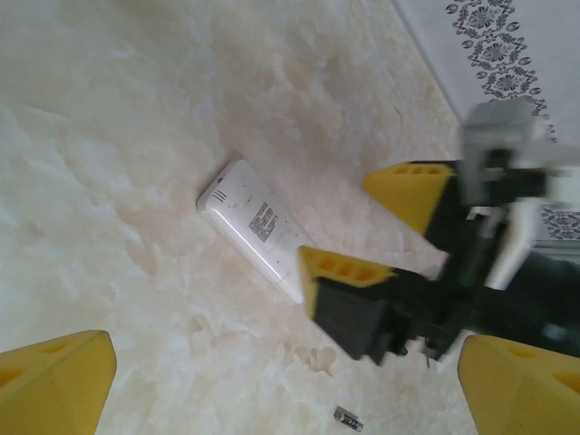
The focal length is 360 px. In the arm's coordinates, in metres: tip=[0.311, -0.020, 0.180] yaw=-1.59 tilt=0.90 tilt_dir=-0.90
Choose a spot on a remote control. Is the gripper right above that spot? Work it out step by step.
Remote control: pixel (258, 227)
Going straight down, the gripper lands at: (94, 289)
Gap right in the picture ≈ 0.110 m
Gap up in the picture ≈ 0.041 m
Picture right, in the arm's axes = (cos(yaw), sin(yaw)) = (cos(-1.59), sin(-1.59)) = (-0.019, -1.000)
Picture up, in the arm's axes = (-sin(yaw), cos(yaw)) = (1.000, -0.019)
Move = gap right * picture right + gap up * picture up = 0.110 * (-0.019, -1.000) + 0.041 * (1.000, -0.019) = (0.039, -0.111) m
Target = tip + move = (0.311, -0.020) + (0.039, -0.111) = (0.350, -0.131) m
Distance to move = sqrt(0.039^2 + (-0.111)^2) = 0.118 m
Lined up (within 0.02 m)? 0.118 >= 0.02, so no
